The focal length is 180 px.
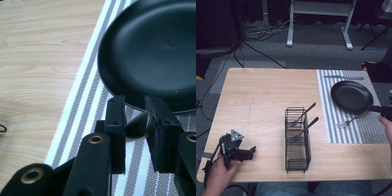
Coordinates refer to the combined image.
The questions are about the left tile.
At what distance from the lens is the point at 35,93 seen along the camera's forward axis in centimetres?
34.0

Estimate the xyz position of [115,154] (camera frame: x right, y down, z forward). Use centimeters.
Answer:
(0.8, 2.5, 7.9)

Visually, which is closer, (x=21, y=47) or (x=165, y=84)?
(x=165, y=84)

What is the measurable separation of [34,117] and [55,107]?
43 mm

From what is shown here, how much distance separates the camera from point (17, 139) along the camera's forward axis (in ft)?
1.022

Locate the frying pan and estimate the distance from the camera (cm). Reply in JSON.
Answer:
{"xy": [181, 51], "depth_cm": 23.4}

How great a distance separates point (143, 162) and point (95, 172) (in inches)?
6.58

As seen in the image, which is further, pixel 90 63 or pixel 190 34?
pixel 90 63

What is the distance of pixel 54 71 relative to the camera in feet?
1.128

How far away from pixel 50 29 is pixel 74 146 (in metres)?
0.280

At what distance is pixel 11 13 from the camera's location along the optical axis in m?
0.533

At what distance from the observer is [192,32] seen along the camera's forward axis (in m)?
0.238

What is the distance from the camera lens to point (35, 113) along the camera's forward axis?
31.9 centimetres

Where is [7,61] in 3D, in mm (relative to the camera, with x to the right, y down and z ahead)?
(-202, -82, 428)

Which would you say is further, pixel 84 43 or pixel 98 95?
pixel 84 43

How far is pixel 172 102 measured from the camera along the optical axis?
0.663 ft

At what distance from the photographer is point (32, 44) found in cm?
41.6

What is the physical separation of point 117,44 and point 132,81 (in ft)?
0.237
